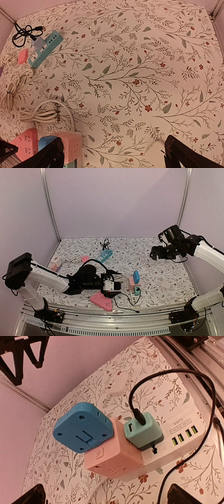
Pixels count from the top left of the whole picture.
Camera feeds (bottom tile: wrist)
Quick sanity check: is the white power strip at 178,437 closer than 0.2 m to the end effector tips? yes
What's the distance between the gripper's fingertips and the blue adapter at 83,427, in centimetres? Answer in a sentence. From the fingertips, the distance to the blue adapter at 83,427 comes to 8.3 cm.
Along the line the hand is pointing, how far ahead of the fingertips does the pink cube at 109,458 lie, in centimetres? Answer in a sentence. Depth-wise, along the approach, the pink cube at 109,458 lies in front of the fingers by 6.6 cm.
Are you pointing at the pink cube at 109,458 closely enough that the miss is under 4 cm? yes
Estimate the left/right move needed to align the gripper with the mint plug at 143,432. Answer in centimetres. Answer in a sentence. Laterally, the mint plug at 143,432 lies away from the gripper tips by 4.4 cm right.
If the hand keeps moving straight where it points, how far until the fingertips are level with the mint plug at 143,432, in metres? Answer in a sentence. Measured along the approach axis, the fingertips are short of the mint plug at 143,432 by 0.086 m.
